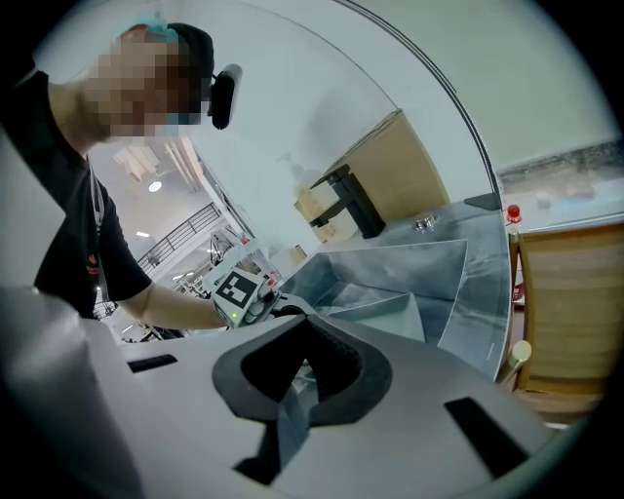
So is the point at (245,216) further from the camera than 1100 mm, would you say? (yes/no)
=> yes
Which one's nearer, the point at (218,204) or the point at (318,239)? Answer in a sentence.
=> The point at (318,239) is in front.
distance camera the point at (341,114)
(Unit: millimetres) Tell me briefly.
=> Roughly 294 mm from the viewpoint.
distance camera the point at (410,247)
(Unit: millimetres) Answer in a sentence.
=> It's 209 mm away.
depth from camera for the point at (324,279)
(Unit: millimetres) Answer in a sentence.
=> It's about 501 mm away.
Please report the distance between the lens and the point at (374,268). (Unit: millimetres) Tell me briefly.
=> 317 mm or so.
